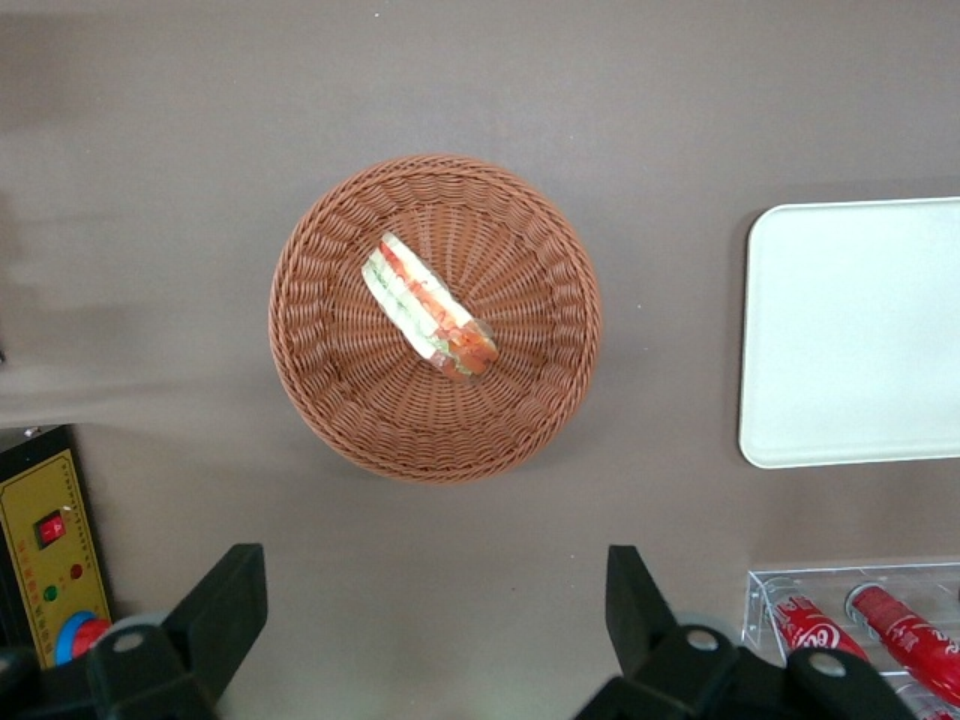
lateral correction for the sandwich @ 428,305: left
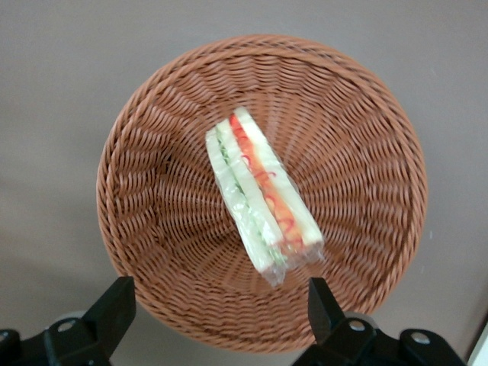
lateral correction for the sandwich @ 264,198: right
